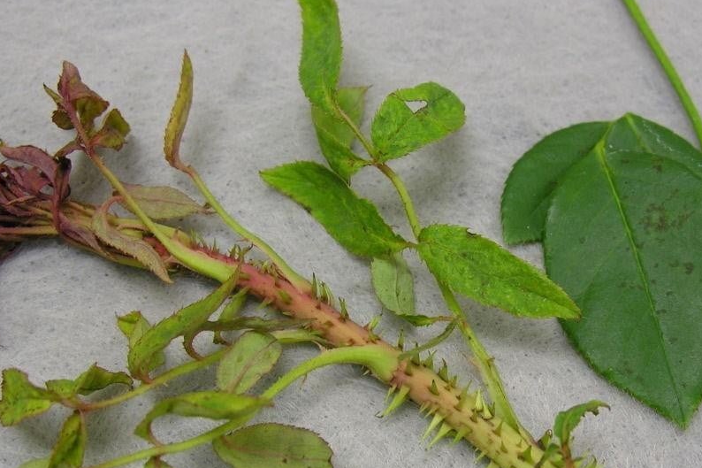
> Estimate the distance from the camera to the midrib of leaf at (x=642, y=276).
About 26.1 centimetres.
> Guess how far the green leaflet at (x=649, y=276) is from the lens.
About 26.1 centimetres.
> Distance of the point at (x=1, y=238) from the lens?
About 26.3 centimetres.
